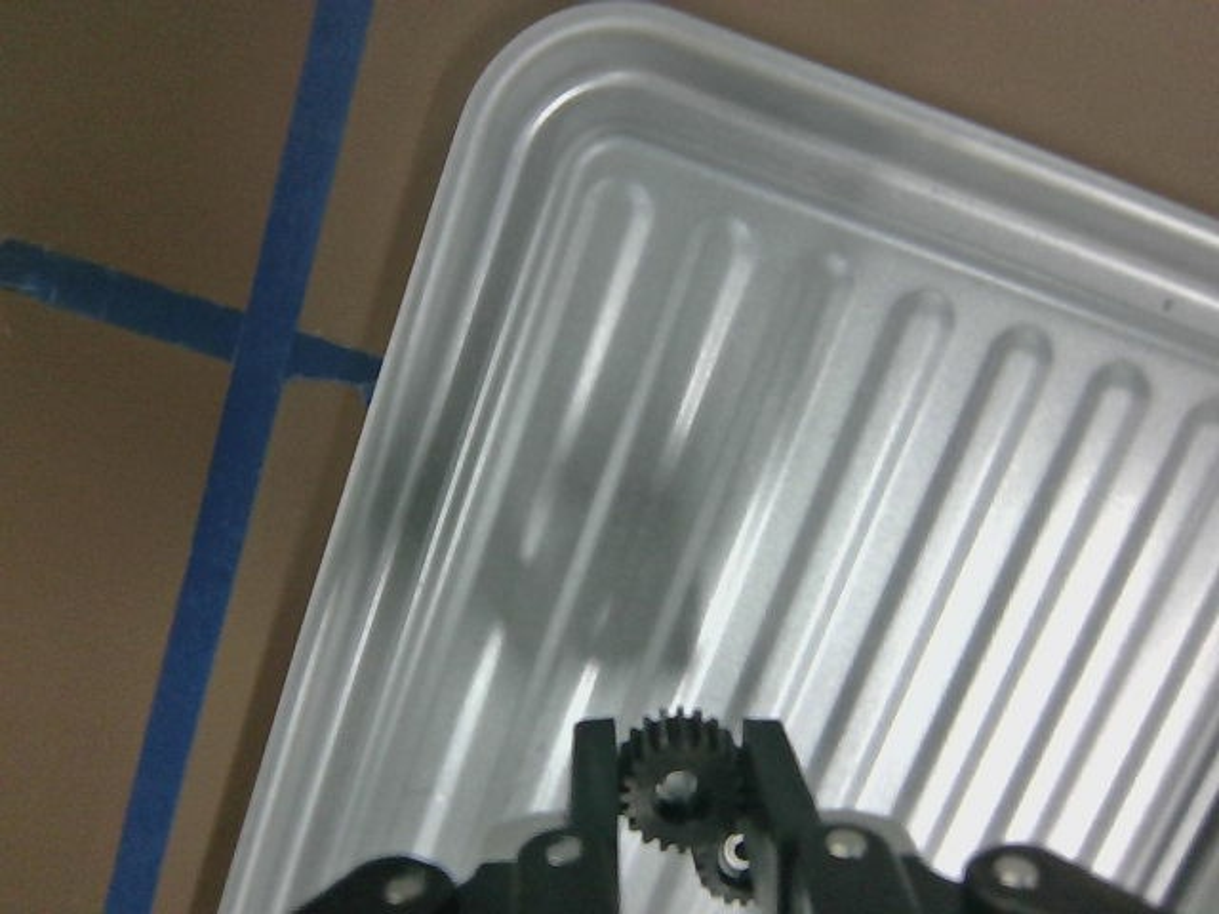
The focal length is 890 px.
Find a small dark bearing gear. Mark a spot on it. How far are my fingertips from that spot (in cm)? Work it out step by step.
Where the fingertips would meet: pixel (678, 775), depth ≈ 16.0 cm
Small dark bearing gear: pixel (679, 772), depth ≈ 14.0 cm
Forward = object depth - fingertip depth = 14.0 - 16.0 = -2.0 cm
Right of the fingertips ≈ -0.1 cm
Down from the fingertips ≈ -0.8 cm
Straight-line distance = √(forward² + right² + down²) = √((-2.0)² + (-0.1)² + (-0.8)²) = 2.2 cm
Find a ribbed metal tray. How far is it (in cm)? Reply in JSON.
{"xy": [797, 404], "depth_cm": 17.0}
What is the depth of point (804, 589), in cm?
17.6
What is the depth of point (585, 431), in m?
0.171
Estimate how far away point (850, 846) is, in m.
0.108
